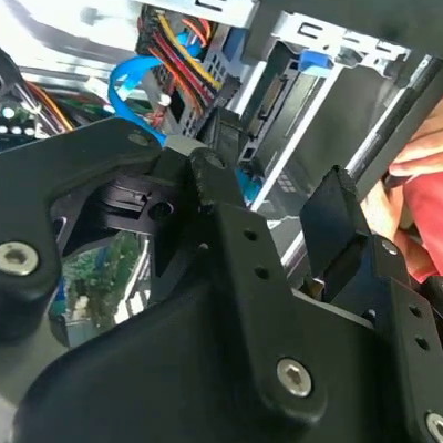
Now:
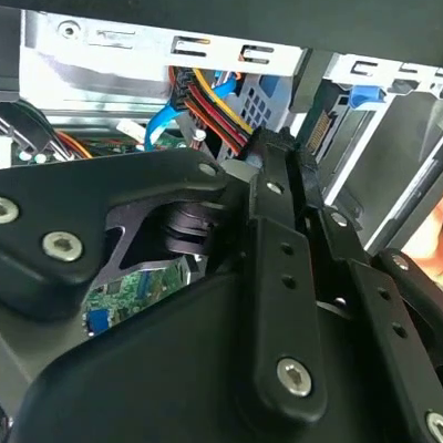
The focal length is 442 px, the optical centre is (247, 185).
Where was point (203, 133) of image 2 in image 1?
[167, 98]
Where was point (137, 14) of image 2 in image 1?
out of view
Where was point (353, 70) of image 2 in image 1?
[300, 31]
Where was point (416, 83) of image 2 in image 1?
[361, 57]
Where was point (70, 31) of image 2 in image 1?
out of view
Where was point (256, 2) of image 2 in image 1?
out of view
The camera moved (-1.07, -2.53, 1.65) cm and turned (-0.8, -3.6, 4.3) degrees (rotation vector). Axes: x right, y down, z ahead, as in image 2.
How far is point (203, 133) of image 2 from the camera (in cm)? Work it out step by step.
Match in image 1: (167, 98)
Lens distortion: small
Corrected for the turn = (167, 98) rotated by (0.8, 3.6, -4.3) degrees = (189, 98)
Disparity in y = 98 − 133 = -35 px
Pixels from centre = 98 − 185 = -87 px
Depth = (focal length × move down − pixels from centre × move ahead) / disparity = (442 × (-2.53) − (-87) × 1.65) / (-35) = (-1118.26 − (-143.55)) / (-35) = -974.71 / (-35) = 27.8 cm
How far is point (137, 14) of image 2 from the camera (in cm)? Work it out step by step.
Match in image 1: out of view, so can't triangulate
Depth by eye ≈ 10.9 cm
